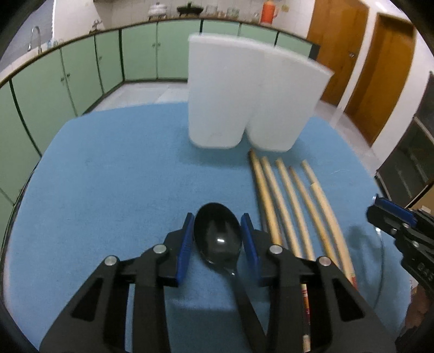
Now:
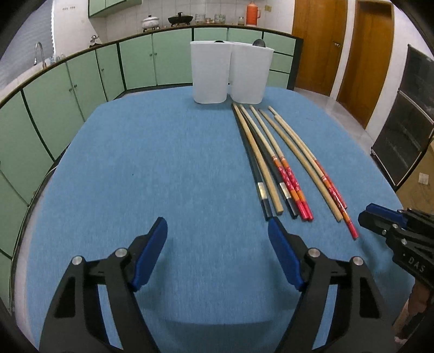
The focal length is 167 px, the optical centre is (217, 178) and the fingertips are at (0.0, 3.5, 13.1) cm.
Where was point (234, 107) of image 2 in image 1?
[254, 163]
